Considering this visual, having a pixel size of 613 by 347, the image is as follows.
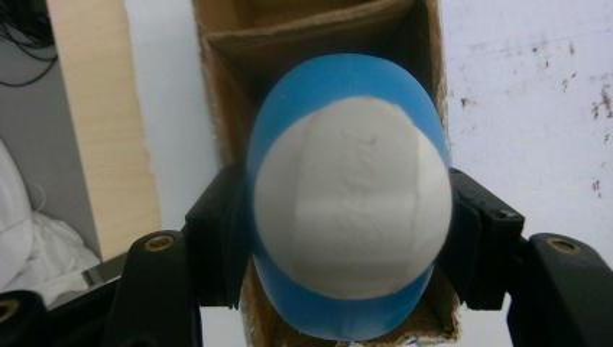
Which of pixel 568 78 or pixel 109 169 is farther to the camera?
pixel 109 169

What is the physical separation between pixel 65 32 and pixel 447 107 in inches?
15.00

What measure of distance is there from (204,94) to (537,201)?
0.33 metres

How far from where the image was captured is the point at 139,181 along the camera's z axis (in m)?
0.32

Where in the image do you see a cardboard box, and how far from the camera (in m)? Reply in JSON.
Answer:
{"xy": [318, 28], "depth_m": 0.138}

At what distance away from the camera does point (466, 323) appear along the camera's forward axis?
30.4 centimetres

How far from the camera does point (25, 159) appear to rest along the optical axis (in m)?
1.01

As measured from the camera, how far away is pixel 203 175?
1.012 feet

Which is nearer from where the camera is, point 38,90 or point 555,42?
point 555,42

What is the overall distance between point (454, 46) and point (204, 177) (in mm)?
263

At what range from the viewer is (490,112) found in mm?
284

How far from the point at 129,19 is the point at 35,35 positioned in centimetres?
96.0

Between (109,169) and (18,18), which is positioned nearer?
(109,169)

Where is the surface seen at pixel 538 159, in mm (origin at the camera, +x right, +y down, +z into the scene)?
(213, -13, 286)

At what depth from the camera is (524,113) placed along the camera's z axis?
0.28 meters

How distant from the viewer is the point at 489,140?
0.29 meters

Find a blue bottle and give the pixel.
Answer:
(347,195)

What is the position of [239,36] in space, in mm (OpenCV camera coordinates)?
(-28, -57, 130)

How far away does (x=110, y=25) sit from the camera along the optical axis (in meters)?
0.31
